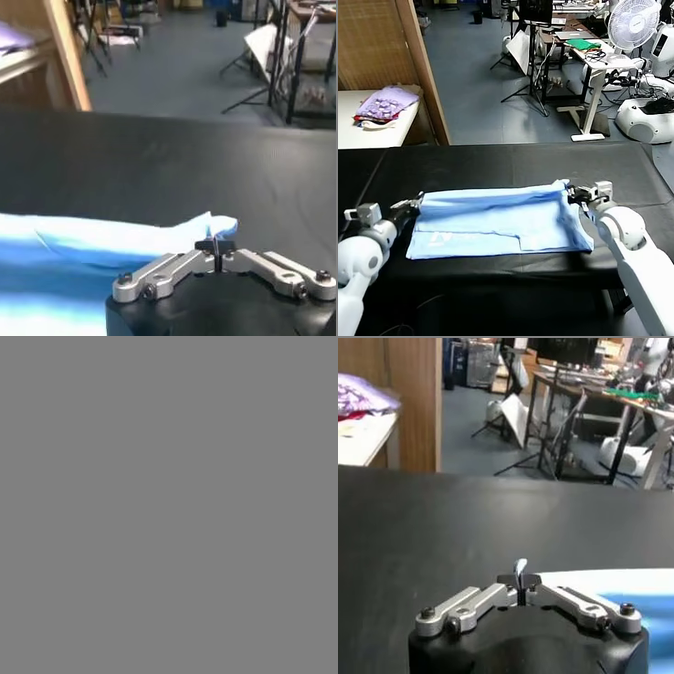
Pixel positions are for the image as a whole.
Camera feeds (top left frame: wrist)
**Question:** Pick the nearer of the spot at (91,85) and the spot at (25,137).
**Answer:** The spot at (25,137)

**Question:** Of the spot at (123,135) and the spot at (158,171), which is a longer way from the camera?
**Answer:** The spot at (123,135)

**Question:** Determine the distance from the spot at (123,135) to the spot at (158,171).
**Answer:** 12.2 cm

